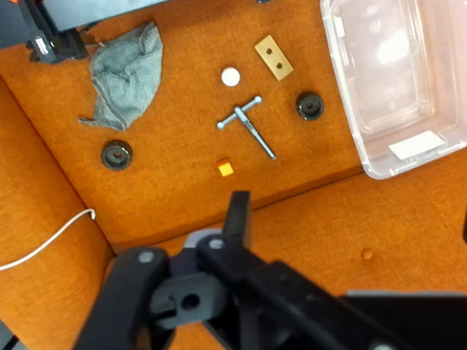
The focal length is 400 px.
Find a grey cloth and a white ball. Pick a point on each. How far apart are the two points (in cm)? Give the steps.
Grey cloth: at (127, 60), depth ≈ 74.8 cm
White ball: at (230, 73), depth ≈ 78.6 cm
Gap across the image ≈ 19.0 cm
Depth gap = 78.6 - 74.8 = 3.8 cm
Distance = √(gap across the image² + depth gap²) = √(19.0² + 3.8²) = 19.4 cm
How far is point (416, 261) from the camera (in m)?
0.651
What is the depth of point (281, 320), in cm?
8.4
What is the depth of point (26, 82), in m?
0.755
